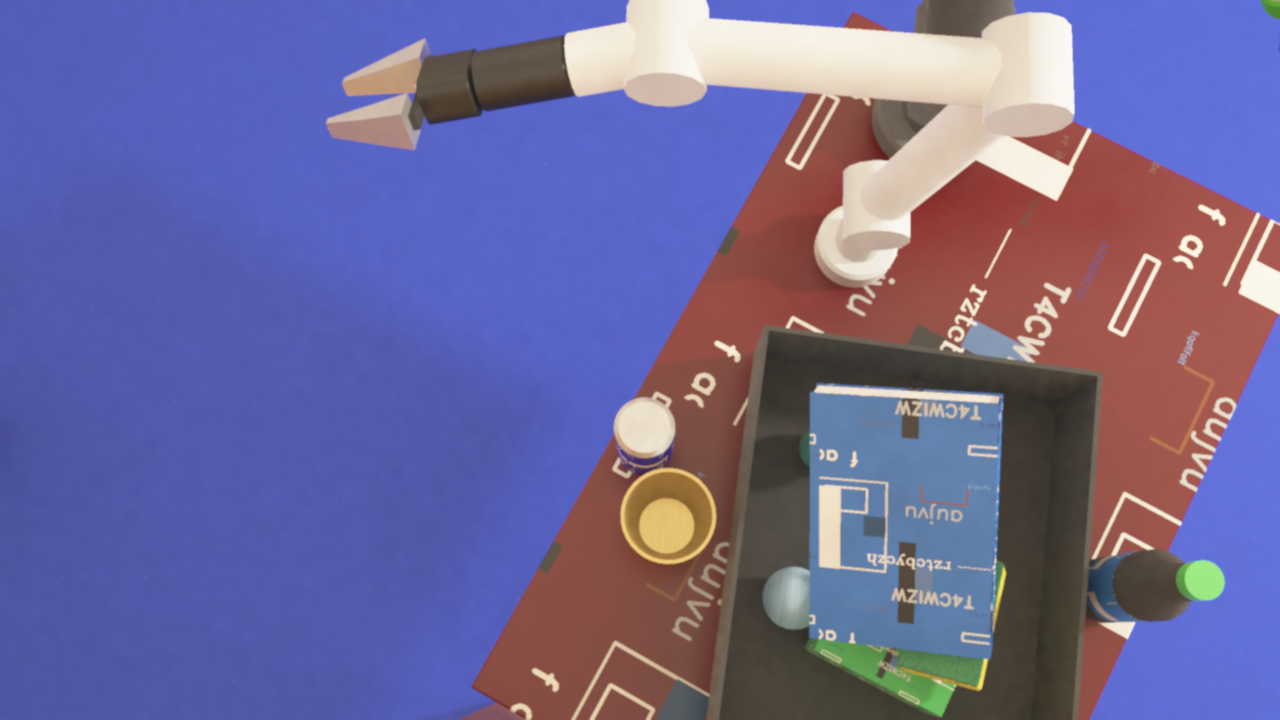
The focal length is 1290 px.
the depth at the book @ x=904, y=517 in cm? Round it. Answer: 106 centimetres
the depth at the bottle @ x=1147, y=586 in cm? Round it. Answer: 105 centimetres
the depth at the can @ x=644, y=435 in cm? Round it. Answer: 111 centimetres
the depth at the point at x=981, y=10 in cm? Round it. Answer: 101 centimetres
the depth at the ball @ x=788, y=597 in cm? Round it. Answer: 115 centimetres
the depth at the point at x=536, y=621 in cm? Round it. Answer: 121 centimetres
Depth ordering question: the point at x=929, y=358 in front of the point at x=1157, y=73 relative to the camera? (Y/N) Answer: Y
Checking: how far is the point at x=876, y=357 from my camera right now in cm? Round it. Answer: 118 centimetres
